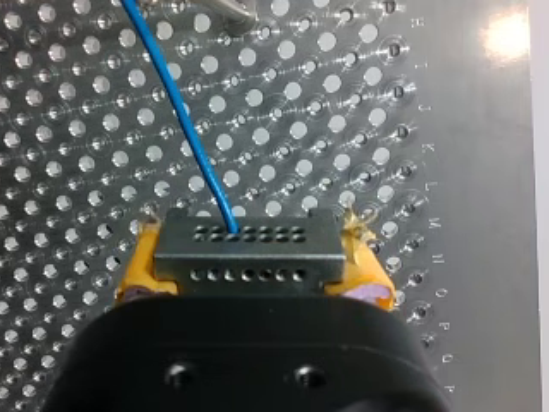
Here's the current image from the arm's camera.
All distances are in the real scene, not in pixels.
Between point 47,23 and point 148,86, the distance is 0.062 m.
Looking through the camera, point 67,237 is about 0.313 m away.
The estimated depth of point 148,86 from the camera is 0.293 m.
Point 412,131 has a depth from the camera of 0.295 m.
Along the camera's viewing axis, point 86,91 is 0.290 m out.
Taking depth into account, point 254,163 and point 67,237 are 0.124 m apart.
